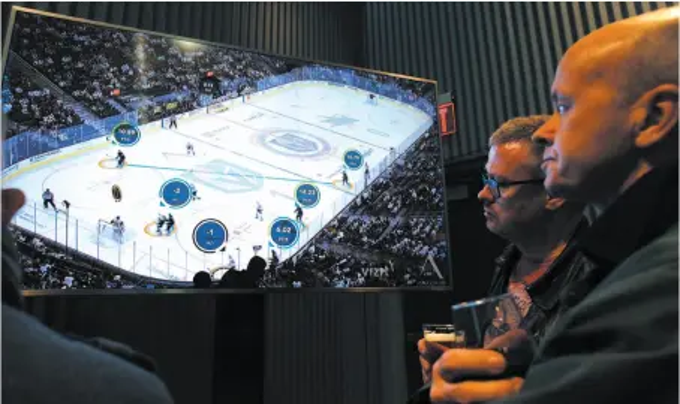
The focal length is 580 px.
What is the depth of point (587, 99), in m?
0.715
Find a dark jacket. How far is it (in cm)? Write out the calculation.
Location: (547, 285)
Endpoints: (520, 325), (587, 226)
Size in the image = √((587 - 520)² + (325 - 226)²) = 120 px
Physical size ≈ 18.6 cm
Distance from the camera = focal length · physical size / size in the image = 580 · 18.6 / 120 = 89.9 cm
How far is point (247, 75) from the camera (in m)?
1.593
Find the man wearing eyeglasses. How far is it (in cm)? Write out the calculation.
Location: (526, 232)
Endpoints: (523, 328), (529, 118)
Size in the image = √((529 - 523)² + (328 - 118)²) = 210 px
Physical size ≈ 44.4 cm
Distance from the camera = focal length · physical size / size in the image = 580 · 44.4 / 210 = 122.6 cm
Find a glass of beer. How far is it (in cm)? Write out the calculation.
Location: (444, 335)
Endpoints: (423, 329), (465, 340)
Size in the image = √((465 - 423)² + (340 - 329)²) = 43 px
Physical size ≈ 6.4 cm
Distance from the camera = focal length · physical size / size in the image = 580 · 6.4 / 43 = 86.3 cm
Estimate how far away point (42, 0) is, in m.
1.744
